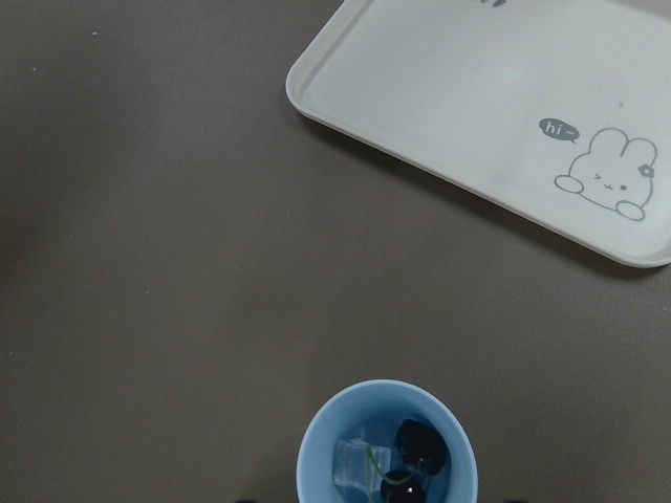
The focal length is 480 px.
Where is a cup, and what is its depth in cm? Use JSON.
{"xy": [386, 445], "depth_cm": 27.1}
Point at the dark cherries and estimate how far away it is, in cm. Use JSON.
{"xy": [421, 445], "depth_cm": 25.6}
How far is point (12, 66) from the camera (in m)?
0.453
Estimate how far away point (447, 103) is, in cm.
36.9
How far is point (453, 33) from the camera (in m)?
0.394
